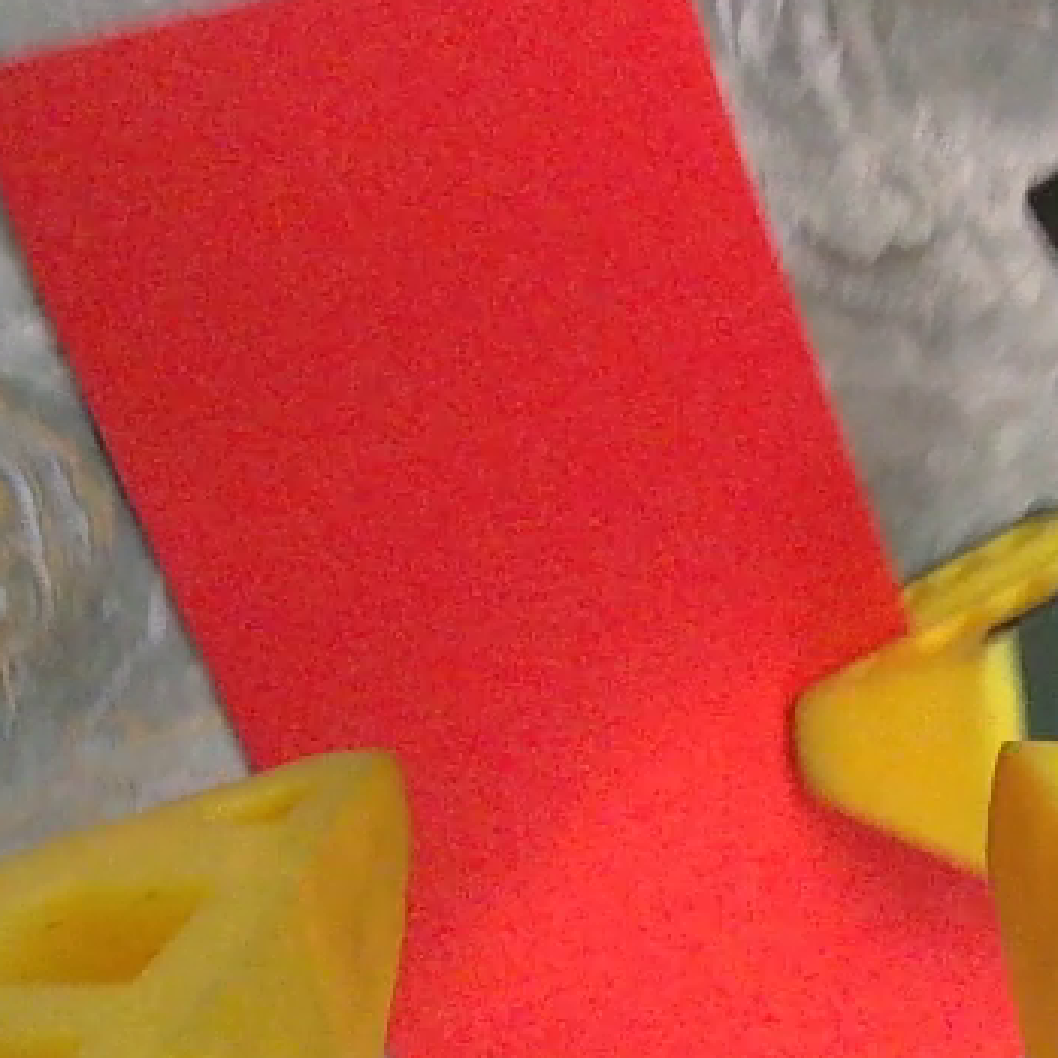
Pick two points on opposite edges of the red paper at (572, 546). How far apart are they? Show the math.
True size: about 10.5 cm
Endpoints: (209, 669), (845, 454)
Size in pixels = sqrt((845 - 209)^2 + (669 - 454)^2) = 671 px
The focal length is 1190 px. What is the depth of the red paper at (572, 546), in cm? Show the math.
Distance = focal length * true size / size in pixels = 1190 * 10.5 / 671 = 18.6 cm
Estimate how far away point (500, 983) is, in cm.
17.2
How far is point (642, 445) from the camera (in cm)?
18.7
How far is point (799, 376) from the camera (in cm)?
20.2
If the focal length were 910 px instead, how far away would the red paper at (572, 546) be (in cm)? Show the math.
Distance = focal length * true size / size in pixels = 910 * 10.5 / 671 = 14.2 cm
